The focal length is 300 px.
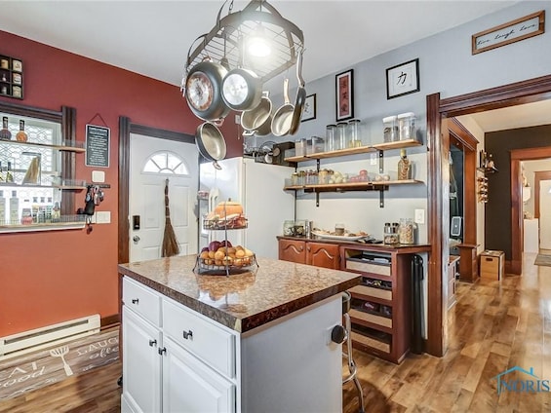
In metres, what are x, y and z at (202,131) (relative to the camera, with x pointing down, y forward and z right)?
(-0.42, 1.65, -0.40)

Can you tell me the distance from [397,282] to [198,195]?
248cm

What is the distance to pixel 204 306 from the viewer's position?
1.09 m

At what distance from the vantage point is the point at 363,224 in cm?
297

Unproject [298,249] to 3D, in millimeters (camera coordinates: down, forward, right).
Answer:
(440, 2980, 241)

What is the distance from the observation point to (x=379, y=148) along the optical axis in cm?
272

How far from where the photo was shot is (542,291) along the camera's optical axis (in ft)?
13.4

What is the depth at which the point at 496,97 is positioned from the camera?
2.13 m

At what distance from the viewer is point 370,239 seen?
107 inches

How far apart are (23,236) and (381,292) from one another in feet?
10.3

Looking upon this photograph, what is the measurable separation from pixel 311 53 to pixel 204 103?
6.23 ft

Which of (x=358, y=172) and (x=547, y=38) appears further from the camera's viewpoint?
(x=358, y=172)

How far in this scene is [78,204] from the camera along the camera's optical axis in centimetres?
298

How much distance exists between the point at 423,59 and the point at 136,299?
9.40 ft

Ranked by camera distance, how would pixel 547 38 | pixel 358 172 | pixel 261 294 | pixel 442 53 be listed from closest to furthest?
pixel 261 294
pixel 547 38
pixel 442 53
pixel 358 172

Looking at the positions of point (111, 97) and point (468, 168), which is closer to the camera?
point (111, 97)

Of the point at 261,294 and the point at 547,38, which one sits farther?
the point at 547,38

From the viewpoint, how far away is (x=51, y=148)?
2.81 metres

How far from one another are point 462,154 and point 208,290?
5131mm

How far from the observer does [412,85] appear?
8.51 ft

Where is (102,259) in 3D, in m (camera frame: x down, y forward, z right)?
(0.55, 3.14, -1.78)

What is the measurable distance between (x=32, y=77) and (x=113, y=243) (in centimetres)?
167

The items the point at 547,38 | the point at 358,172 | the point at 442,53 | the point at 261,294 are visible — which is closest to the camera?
the point at 261,294
